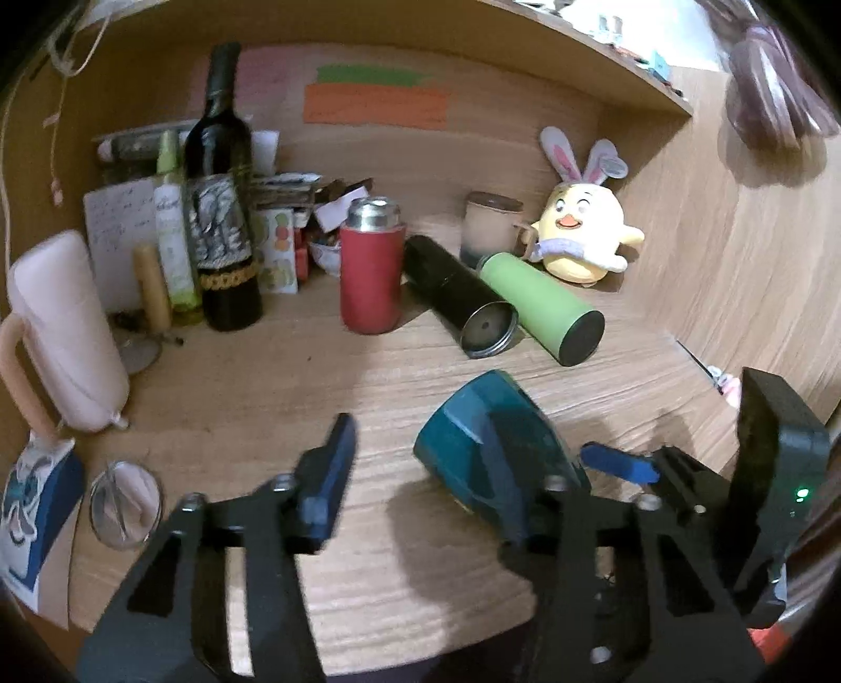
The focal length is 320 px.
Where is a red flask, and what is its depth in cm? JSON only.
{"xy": [372, 233], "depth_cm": 26.3}
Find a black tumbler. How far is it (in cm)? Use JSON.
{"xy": [480, 319], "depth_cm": 29.1}
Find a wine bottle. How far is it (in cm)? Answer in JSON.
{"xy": [217, 153], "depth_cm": 20.4}
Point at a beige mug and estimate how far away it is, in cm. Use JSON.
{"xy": [494, 226], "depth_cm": 44.7}
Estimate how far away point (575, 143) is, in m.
0.478
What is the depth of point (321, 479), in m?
0.080
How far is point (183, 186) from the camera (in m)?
0.225
